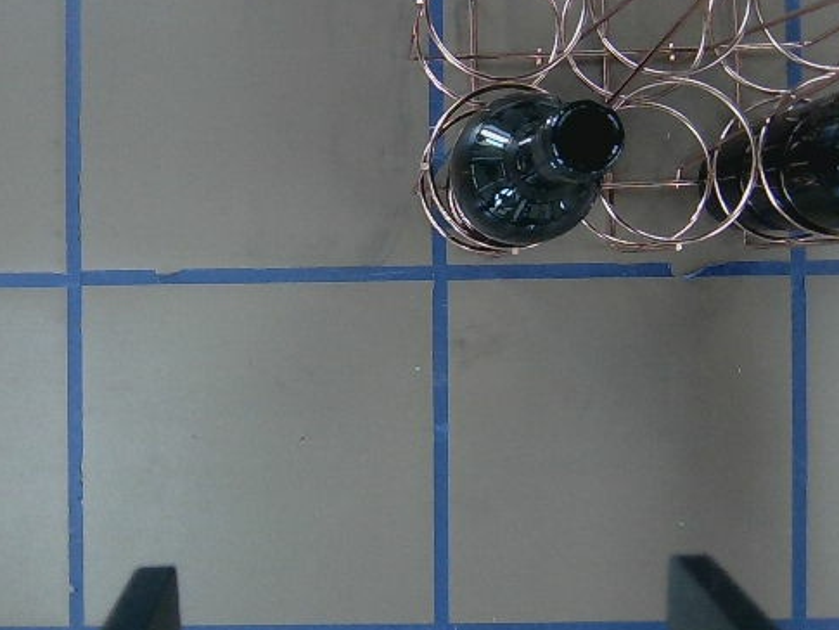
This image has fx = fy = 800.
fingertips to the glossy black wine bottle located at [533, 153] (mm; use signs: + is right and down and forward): 54, -94, 151
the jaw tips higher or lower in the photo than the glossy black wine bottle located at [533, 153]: lower
